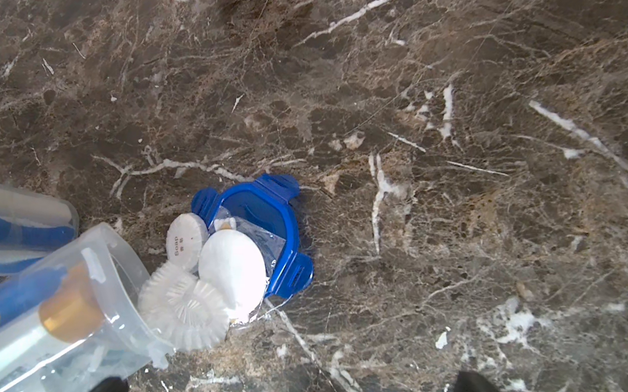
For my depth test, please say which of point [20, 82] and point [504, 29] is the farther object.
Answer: Point [20, 82]
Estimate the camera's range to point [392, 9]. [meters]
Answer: 0.28m
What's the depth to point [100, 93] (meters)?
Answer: 0.33m
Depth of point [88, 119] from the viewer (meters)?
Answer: 0.33m
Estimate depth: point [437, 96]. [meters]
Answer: 0.26m
